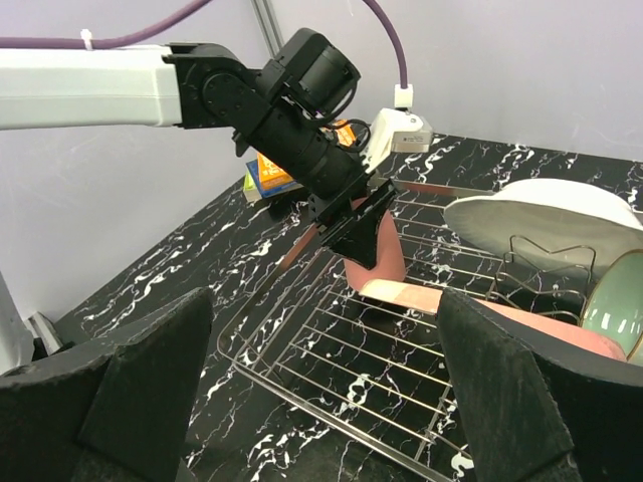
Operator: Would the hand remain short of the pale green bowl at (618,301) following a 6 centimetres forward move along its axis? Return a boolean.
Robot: True
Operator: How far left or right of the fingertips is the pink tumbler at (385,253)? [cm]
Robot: It's 7.5 centimetres right.
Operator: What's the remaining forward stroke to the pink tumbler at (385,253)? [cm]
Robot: 21.7 centimetres forward.
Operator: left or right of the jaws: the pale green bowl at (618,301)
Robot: Right.
